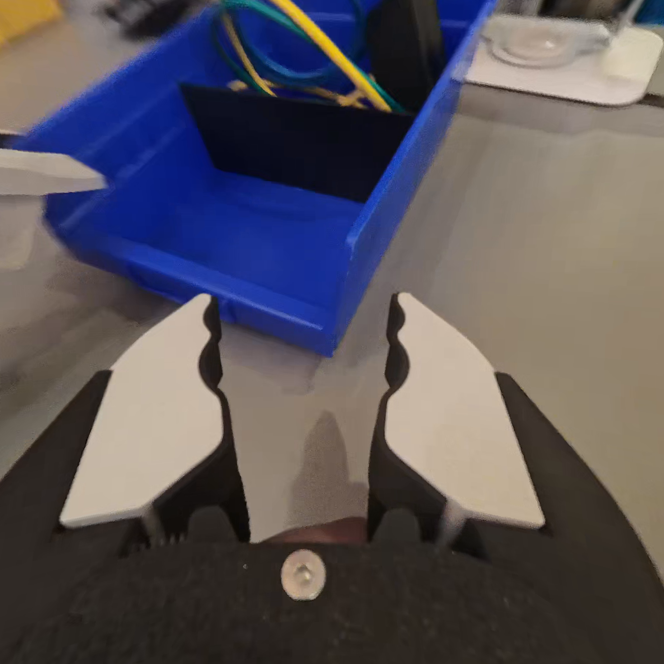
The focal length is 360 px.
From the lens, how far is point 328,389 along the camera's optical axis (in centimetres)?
21.5

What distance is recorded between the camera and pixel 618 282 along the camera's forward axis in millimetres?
248

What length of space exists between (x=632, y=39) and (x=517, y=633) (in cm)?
58.8

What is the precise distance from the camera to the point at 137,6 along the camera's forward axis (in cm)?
51.0

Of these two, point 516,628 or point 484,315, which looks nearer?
point 516,628

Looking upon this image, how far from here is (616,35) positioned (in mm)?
388

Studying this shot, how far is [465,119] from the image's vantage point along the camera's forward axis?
0.36 metres

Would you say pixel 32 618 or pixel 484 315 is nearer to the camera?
pixel 32 618

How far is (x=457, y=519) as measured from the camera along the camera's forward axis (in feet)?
0.21

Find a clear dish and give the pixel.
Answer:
(554, 54)

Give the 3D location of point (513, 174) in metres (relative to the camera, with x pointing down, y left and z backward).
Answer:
(-0.132, -0.147, -0.310)

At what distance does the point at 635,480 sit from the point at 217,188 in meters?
0.35

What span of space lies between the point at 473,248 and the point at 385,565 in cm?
25.3

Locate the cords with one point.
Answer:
[296, 11]

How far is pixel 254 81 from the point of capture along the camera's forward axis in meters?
0.31

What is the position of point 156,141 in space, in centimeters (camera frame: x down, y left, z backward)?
(-15.1, 14.0, -27.2)

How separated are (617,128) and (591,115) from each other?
1.08 inches

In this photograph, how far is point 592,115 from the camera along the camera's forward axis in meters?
0.35
